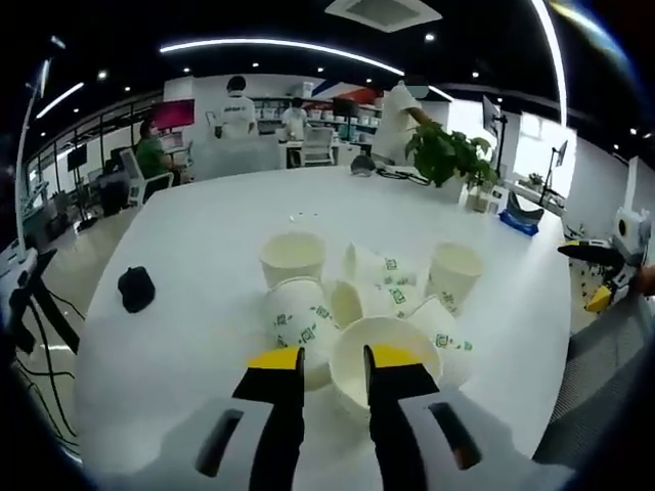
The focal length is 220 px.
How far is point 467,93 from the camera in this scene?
3.747 metres

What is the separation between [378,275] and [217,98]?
194.83 inches

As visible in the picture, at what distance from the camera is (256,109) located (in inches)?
149.75

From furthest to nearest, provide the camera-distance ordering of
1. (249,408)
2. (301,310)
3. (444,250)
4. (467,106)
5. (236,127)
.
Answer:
(467,106), (236,127), (444,250), (301,310), (249,408)

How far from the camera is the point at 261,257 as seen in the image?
209mm

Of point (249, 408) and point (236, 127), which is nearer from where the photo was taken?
point (249, 408)

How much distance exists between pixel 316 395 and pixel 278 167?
1024 mm

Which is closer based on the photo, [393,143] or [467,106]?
[393,143]

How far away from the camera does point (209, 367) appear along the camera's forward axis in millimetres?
172

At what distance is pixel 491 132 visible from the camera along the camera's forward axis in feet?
4.848

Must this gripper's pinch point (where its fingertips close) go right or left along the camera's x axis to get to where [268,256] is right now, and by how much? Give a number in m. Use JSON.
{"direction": "left", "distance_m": 0.062}

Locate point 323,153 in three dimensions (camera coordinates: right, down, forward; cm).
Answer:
(-12.1, -128.7, 287.0)

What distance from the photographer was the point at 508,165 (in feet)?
11.893

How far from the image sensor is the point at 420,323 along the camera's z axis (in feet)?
0.559

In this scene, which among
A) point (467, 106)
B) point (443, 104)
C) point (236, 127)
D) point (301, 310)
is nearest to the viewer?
point (301, 310)

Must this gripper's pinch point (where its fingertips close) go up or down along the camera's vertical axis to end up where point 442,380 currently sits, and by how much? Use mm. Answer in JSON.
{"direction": "down", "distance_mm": 63}

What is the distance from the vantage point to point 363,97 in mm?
5319

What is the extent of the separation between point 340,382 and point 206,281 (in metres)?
0.264

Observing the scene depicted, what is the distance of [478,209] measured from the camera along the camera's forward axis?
2.232ft

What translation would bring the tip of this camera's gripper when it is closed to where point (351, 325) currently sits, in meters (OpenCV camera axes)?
(0.016, 0.004, 0.016)

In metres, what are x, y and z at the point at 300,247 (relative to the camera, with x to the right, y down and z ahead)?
(-0.034, 0.002, 0.231)

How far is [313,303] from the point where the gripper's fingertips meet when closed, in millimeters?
60

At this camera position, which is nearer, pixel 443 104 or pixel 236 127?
pixel 236 127

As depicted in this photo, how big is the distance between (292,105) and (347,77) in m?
2.353

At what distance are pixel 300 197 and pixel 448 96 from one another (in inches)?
245.80

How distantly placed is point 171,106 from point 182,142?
514 mm

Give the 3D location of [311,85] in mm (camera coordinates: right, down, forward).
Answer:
(-505, -3877, 4204)
